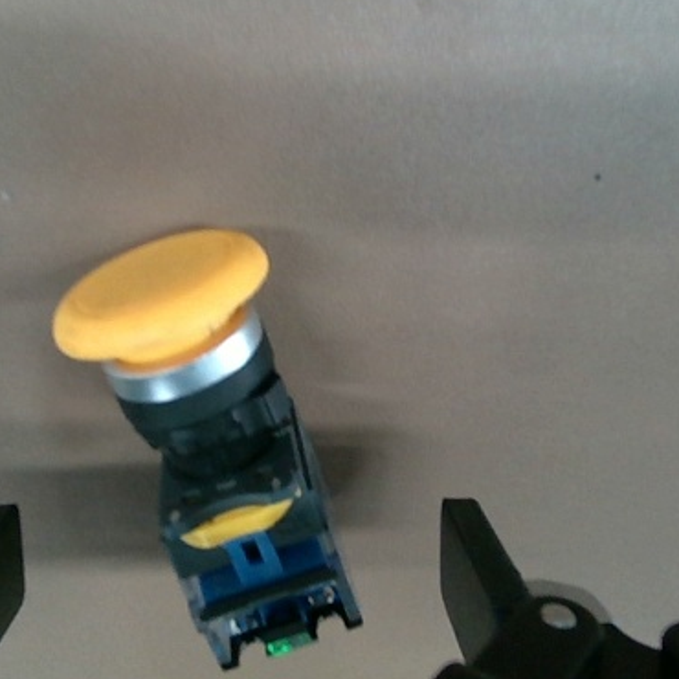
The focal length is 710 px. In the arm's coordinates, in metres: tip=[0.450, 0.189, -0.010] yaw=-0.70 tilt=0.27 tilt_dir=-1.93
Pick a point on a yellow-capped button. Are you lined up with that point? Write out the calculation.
Yellow-capped button: pixel (210, 434)
Where the gripper would land: (236, 517)
Gap right in the picture ≈ -0.004 m
Gap up in the picture ≈ 0.041 m
Picture right, in the arm's axes = (cos(yaw), sin(yaw)) = (cos(-0.70), sin(-0.70)) = (0.765, -0.644)
Picture up, in the arm's axes = (-sin(yaw), cos(yaw)) = (0.644, 0.765)
Move = gap right × picture right + gap up × picture up = -0.004 × (0.765, -0.644) + 0.041 × (0.644, 0.765) = (0.023, 0.034) m
Target = tip + move = (0.450, 0.189) + (0.023, 0.034) = (0.473, 0.223) m
Distance to move = √(0.023² + 0.034²) = 0.041 m
Lined up (within 0.02 m)? 0.041 ≥ 0.02, so no
